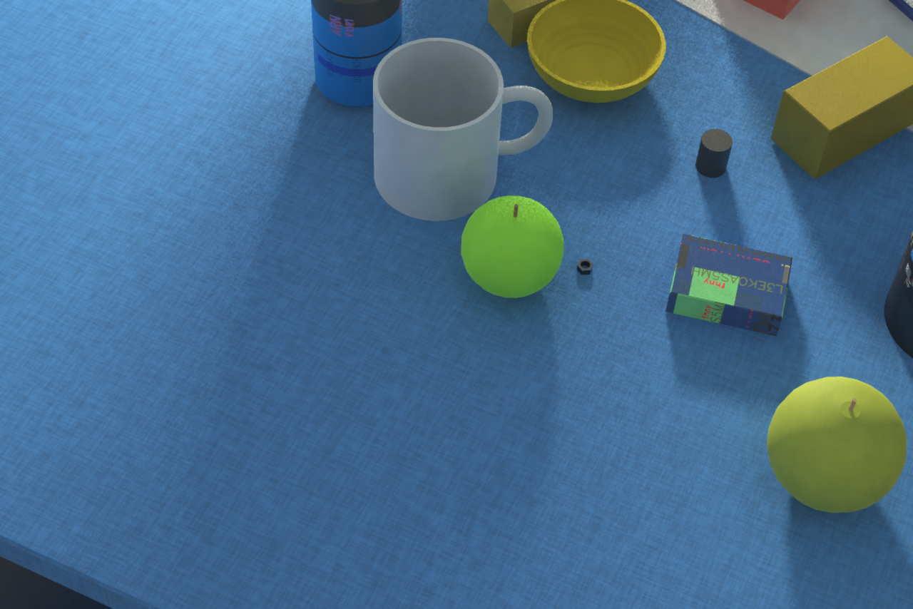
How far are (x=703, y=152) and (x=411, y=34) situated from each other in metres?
0.245

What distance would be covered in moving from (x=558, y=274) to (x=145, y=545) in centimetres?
32.6

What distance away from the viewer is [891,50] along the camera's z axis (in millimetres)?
1151

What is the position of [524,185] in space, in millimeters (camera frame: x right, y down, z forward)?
(47, -83, 1132)

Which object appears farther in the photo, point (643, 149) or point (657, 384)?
point (643, 149)

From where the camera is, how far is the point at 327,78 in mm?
1153

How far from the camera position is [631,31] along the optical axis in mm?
1204

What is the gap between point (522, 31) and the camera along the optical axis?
1.206 metres

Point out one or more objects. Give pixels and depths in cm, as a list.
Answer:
- nut [585, 263]: 108.8 cm
- mug [447, 155]: 105.8 cm

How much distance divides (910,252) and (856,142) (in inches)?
5.75

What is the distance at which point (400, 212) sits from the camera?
3.650 ft

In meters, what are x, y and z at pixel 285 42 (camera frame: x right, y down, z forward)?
(-0.127, -0.195, 1.209)

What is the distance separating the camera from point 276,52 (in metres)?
1.203

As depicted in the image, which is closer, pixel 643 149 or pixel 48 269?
pixel 48 269

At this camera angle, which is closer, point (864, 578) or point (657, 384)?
point (864, 578)

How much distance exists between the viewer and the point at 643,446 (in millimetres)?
1004

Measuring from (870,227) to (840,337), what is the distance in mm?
101

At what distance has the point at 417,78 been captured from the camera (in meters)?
1.113
